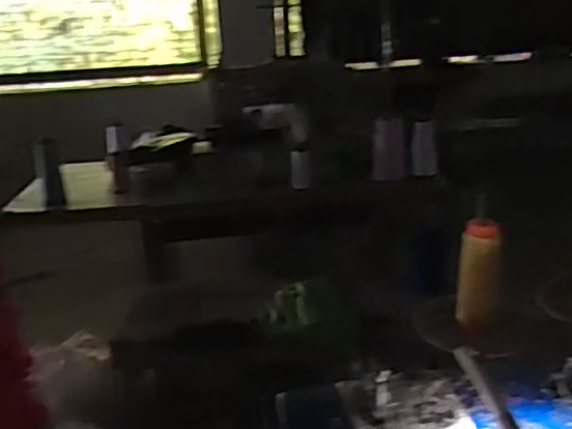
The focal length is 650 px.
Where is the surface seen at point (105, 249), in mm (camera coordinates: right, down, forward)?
(-604, 116, 2181)

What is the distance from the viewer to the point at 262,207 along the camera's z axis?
74.79 inches

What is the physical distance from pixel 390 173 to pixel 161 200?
2.132 ft

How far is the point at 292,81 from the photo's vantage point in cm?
184.6

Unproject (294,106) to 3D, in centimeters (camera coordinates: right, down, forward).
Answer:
(2.5, -30.9, 186.5)

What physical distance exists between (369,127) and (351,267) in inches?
16.03

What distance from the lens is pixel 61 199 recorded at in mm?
1766

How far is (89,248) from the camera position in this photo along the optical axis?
7.184 ft

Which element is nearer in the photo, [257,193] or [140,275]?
[257,193]

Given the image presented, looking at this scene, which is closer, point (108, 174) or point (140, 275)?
point (108, 174)

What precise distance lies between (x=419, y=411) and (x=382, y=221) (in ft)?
4.924

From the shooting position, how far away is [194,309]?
2085 millimetres

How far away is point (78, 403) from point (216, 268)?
22.36 inches

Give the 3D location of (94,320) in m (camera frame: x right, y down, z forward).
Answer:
(-0.646, 0.359, 2.206)

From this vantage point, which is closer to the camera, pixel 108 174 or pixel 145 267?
pixel 108 174

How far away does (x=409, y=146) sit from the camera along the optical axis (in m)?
1.837

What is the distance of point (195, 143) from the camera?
74.24 inches

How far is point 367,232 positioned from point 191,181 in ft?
1.726

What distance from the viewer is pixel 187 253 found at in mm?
2109

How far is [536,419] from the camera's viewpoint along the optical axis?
364mm

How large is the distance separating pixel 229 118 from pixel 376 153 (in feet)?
1.411
